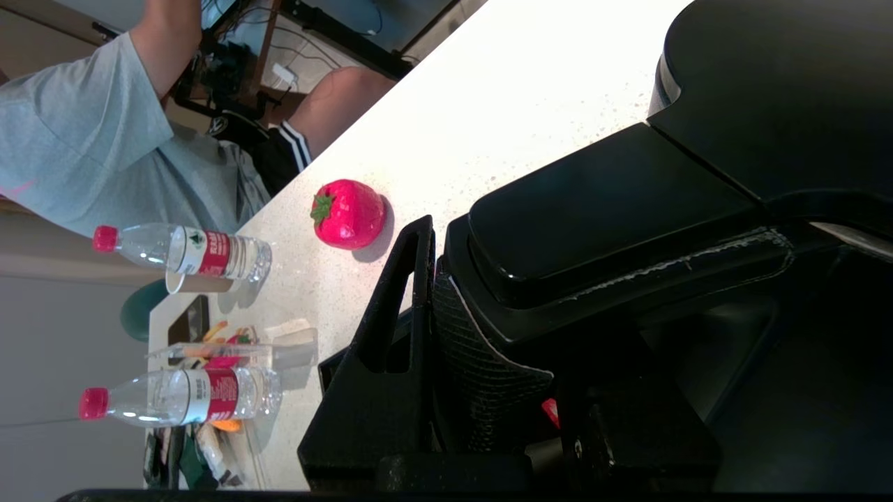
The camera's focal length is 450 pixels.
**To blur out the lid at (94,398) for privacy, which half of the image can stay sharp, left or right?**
right

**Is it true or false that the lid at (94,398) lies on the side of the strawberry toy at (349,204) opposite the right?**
true

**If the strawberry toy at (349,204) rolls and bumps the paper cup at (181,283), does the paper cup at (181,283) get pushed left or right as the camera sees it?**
left

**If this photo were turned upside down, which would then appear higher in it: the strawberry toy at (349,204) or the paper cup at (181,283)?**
the paper cup

